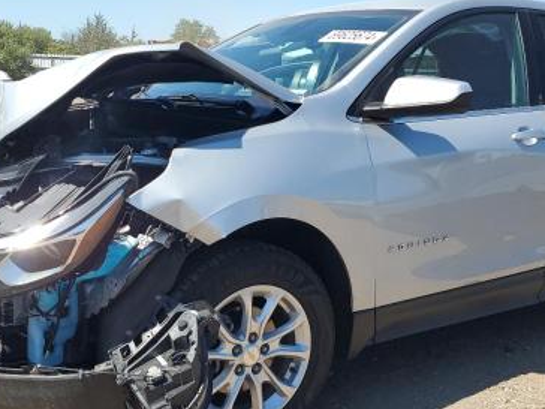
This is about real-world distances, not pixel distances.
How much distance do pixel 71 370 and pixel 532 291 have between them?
252 centimetres

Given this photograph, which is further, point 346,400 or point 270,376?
point 346,400

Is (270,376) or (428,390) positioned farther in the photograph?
(428,390)

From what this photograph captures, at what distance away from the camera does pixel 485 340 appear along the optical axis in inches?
184

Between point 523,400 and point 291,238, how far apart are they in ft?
4.86

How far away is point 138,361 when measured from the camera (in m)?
2.85

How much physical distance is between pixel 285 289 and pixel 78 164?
0.99 m

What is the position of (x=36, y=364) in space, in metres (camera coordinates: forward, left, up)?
(2.98, 0.87, -0.59)

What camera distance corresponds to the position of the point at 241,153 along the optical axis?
320cm

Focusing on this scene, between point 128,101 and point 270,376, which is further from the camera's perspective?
point 128,101

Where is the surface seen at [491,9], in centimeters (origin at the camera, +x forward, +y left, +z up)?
(416, -116, 103)

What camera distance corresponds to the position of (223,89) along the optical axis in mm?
3892

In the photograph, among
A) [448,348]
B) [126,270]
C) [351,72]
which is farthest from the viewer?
[448,348]

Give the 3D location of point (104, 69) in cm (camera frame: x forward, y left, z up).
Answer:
(316, 66, 53)

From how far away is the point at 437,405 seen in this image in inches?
149

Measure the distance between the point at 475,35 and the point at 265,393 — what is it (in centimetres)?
214

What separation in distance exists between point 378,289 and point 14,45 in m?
54.0

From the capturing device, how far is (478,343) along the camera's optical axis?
462cm

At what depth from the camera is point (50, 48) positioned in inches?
2792

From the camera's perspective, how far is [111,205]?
292 cm

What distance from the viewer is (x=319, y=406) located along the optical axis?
12.3 feet

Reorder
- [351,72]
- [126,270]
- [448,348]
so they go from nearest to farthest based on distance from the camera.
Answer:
1. [126,270]
2. [351,72]
3. [448,348]

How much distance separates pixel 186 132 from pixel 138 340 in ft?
3.33
